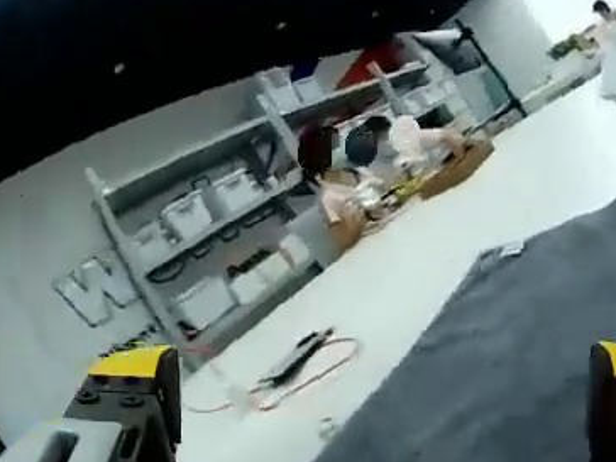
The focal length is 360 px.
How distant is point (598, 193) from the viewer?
37.3 centimetres

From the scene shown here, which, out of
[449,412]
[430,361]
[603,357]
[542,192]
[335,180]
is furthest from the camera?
[335,180]

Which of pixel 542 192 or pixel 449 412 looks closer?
pixel 449 412

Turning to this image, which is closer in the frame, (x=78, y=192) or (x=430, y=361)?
(x=430, y=361)

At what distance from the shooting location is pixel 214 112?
312.6cm

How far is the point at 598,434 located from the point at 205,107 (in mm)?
3432

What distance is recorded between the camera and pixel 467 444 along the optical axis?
0.684 ft

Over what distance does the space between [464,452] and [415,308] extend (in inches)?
12.80

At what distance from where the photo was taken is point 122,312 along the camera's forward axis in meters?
2.165

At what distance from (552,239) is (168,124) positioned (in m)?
3.065

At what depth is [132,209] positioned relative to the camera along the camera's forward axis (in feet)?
7.473

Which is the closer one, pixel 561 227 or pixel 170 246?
pixel 561 227

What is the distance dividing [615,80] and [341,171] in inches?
60.00

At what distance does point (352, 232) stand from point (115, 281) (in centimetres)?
170.2

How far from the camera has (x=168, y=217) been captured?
2062mm

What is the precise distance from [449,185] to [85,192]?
2460 mm

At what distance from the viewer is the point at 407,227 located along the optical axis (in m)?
1.134

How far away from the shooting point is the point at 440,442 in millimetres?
230

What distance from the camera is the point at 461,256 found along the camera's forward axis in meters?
0.573

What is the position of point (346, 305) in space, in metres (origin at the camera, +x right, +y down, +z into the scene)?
(0.082, 0.168, 0.793)

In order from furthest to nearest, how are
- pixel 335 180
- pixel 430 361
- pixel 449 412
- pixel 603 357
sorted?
pixel 335 180 → pixel 430 361 → pixel 449 412 → pixel 603 357

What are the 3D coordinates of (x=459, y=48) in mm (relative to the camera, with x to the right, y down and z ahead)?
(918, -1151, 1895)

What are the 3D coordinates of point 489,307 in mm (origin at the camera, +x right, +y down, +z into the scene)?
(199, 90, 359)
